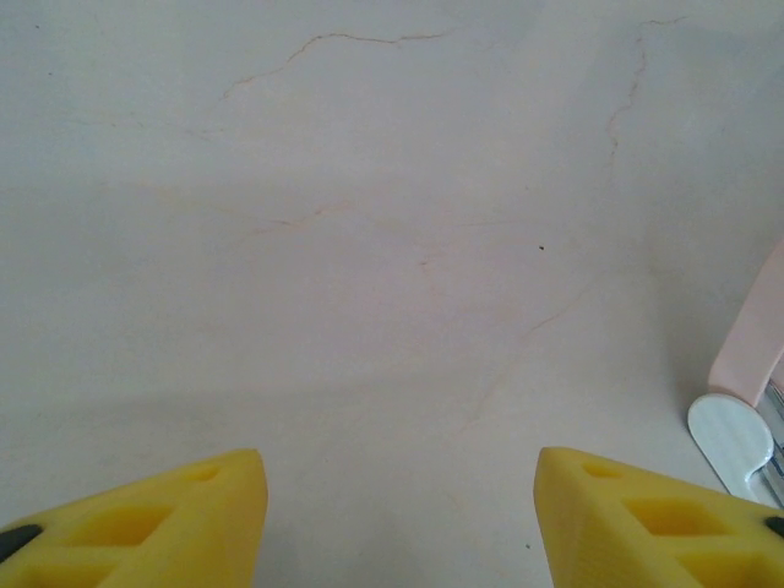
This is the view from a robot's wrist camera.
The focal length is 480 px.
1. Left or right of the gripper: the small pink stapler?
right
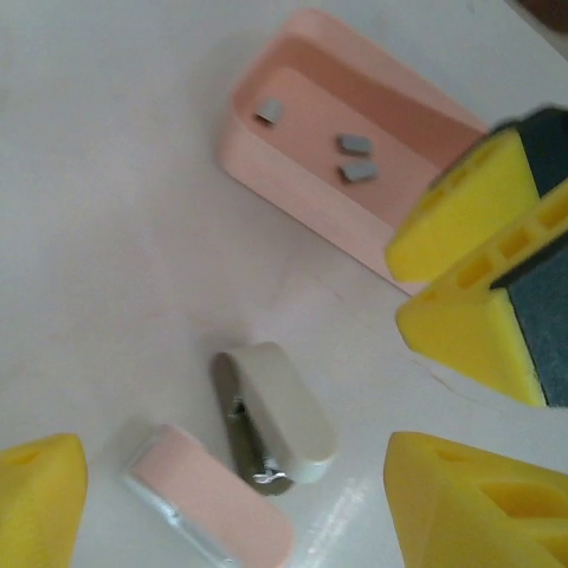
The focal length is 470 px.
2. Left or right of the gripper: the pink tray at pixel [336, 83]?
right
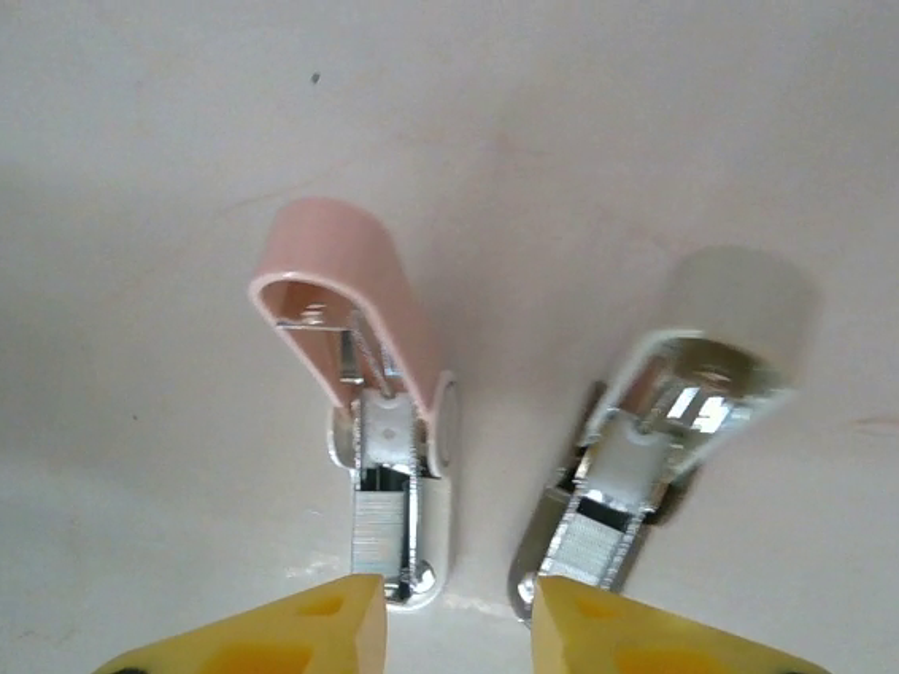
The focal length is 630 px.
3. Left or right of the gripper: the small pink stapler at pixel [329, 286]?
left
